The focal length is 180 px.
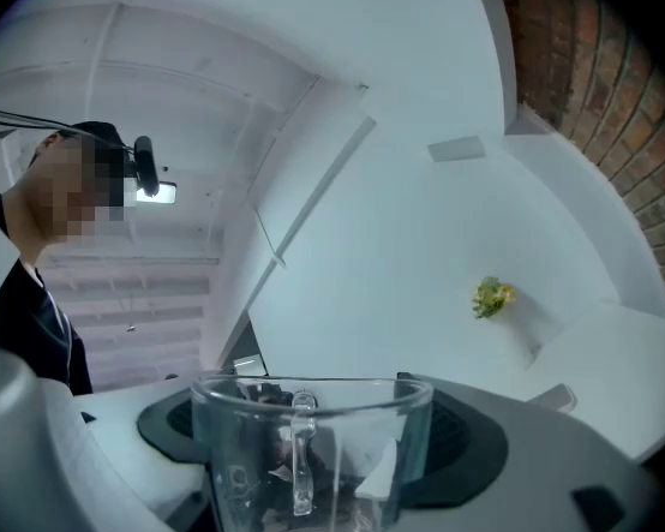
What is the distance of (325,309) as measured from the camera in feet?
3.833

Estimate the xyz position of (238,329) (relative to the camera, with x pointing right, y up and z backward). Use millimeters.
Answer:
(-1408, -948, -2394)

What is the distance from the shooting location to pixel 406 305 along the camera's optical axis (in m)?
0.821

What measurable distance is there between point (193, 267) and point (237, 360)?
3.180 m

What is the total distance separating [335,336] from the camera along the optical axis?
3.617 feet

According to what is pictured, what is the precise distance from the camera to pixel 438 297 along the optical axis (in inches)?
28.51

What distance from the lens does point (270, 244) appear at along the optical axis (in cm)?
156.5

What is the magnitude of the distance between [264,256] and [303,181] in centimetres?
77.1

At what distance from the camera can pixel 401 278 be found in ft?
2.774

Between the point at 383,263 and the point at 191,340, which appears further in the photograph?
the point at 191,340

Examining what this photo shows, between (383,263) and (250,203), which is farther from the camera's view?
(250,203)

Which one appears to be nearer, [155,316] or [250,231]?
[250,231]

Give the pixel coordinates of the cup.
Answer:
(309, 474)

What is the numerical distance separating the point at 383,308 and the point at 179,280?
3.870 m

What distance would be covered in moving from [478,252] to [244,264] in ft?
6.928

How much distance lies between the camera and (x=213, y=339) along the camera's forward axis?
3.375 meters

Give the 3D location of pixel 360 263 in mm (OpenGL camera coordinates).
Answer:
(157, 14, -1006)

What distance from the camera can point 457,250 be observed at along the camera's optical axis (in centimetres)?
67.9
